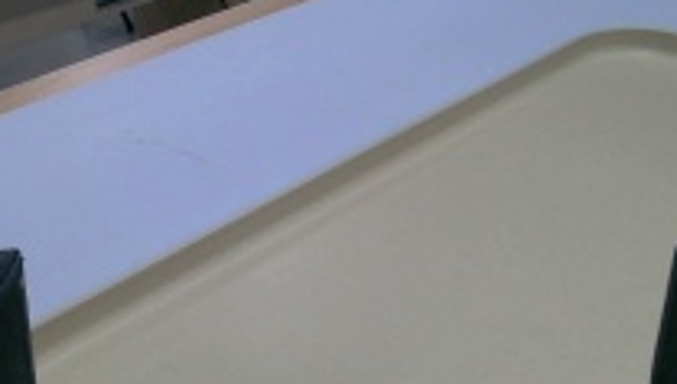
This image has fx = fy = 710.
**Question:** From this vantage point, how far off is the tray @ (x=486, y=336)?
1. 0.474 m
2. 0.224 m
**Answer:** 2. 0.224 m

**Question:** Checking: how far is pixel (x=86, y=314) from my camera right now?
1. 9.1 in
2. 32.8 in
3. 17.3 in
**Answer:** 1. 9.1 in

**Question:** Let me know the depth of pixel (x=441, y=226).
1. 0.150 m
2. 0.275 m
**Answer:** 2. 0.275 m

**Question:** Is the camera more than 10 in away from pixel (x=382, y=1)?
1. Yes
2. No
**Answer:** 1. Yes

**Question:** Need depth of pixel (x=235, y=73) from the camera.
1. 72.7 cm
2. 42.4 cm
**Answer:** 2. 42.4 cm

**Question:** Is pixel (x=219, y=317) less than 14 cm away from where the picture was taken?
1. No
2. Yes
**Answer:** 1. No

